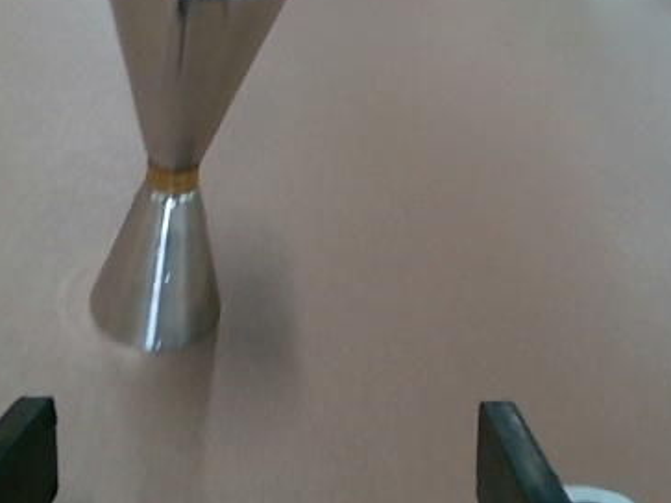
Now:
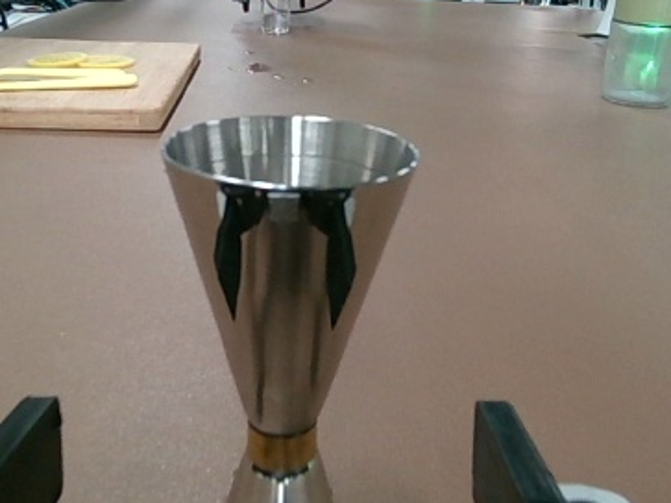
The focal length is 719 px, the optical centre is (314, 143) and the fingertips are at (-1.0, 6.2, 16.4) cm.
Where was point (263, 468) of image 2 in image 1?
[156, 193]
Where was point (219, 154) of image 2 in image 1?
out of view
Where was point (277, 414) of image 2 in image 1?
[169, 150]
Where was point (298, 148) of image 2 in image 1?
out of view
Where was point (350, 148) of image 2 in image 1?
out of view
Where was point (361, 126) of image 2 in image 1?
out of view
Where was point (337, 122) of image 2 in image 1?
out of view
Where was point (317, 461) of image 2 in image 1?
[196, 192]
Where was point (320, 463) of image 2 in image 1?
[199, 194]
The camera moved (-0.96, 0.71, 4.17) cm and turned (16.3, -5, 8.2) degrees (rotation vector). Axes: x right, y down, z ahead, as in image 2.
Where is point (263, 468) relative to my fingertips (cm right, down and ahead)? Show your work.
In image 1: (156, 193)
Lens distortion: small
With the camera's turn undone = (156, 193) rotated by (-16.3, 5, -8.2) degrees = (237, 425)
Parallax in y = 425 - 468 = -43 px
Pixels from centre = 425 - 143 = 282 px
Depth = (focal length * move down - pixels from centre * move ahead) / parallax = (719 * 0.71 - 282 * 4.17) / (-43) = (510.49 - 1175.94) / (-43) = -665.45 / (-43) = 15.5 cm
Right of the camera = (x - centre x) * depth / focal length = (263 - 314) * 15.5 / 719 = -1.1 cm
Down from the camera = (y - centre y) * depth / focal length = (468 - 143) * 15.5 / 719 = 7.0 cm
Offset = (right, down, depth) - fingertips = (-1.1, 7.0, 15.5) - (-1.0, 6.2, 16.4) = (-0.1, 0.8, -0.9) cm
If I closed now, would that point be between the fingertips? yes
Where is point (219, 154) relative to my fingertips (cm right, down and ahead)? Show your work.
In image 1: out of view, so can't triangulate
Depth ~ 14.5 cm
Right of the camera = (x - centre x) * depth / focal length = (219 - 314) * 14.5 / 719 = -1.9 cm
Down from the camera = (y - centre y) * depth / focal length = (154 - 143) * 14.5 / 719 = 0.2 cm
Offset = (right, down, depth) - fingertips = (-1.9, 0.2, 14.5) - (-1.0, 6.2, 16.4) = (-0.9, -6.0, -1.9) cm
If I closed now, would that point be between the fingertips? no
